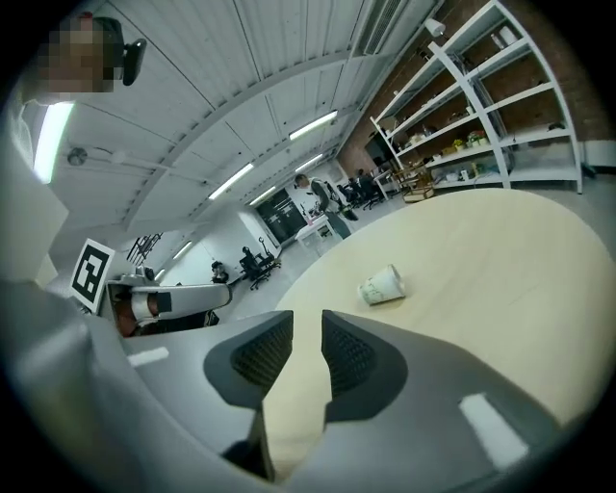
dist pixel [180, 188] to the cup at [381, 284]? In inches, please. about 140.2 in
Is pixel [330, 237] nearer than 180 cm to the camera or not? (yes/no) no
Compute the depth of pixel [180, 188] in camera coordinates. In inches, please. about 88.4 in
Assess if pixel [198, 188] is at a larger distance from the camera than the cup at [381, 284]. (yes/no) yes
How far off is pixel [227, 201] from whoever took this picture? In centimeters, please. about 454.3 cm
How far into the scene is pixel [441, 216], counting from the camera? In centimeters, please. about 42.8 cm
